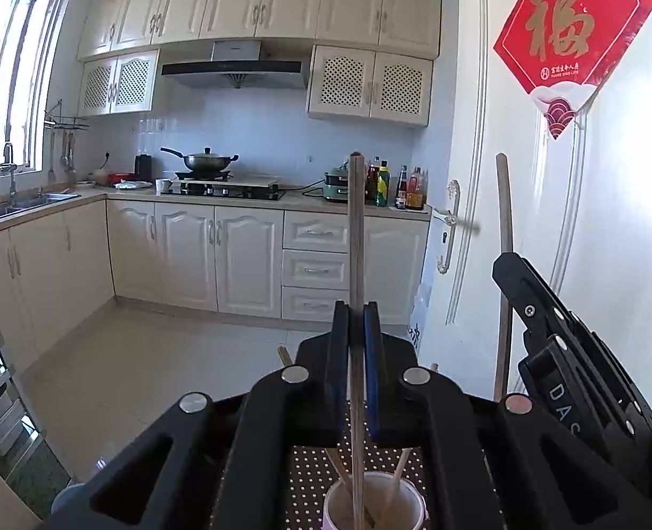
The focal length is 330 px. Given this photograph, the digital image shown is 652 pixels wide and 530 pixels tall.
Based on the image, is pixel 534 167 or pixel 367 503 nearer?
pixel 367 503

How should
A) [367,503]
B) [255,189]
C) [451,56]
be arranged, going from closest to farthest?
[367,503], [451,56], [255,189]

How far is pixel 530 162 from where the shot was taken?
1.649ft

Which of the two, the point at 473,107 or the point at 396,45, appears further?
the point at 396,45

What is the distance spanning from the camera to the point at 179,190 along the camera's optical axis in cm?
188.4

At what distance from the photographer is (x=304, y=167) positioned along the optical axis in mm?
2139

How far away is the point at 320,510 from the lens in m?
0.30

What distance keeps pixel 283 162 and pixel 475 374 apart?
1.84 meters

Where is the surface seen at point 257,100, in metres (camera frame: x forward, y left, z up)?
(1.984, 0.479, 1.080)

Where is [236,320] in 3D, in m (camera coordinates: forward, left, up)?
(1.946, 0.550, -0.342)

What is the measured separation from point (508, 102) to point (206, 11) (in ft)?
6.17

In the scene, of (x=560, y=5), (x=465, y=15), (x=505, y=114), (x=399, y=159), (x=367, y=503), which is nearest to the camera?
(x=367, y=503)

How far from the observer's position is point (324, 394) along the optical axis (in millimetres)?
78

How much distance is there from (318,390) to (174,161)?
94.60 inches

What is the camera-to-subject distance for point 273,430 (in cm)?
6.4

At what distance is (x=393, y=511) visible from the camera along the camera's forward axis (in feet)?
0.74

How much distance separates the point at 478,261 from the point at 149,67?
2206 mm

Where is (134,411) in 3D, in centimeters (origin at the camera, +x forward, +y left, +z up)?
(115.9, 84.2, -65.2)

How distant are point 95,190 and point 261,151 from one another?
119.5 cm

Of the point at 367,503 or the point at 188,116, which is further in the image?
the point at 188,116

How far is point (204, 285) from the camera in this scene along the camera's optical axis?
1.87 metres

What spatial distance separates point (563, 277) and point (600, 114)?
27.2 centimetres

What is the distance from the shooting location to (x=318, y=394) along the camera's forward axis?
78 millimetres
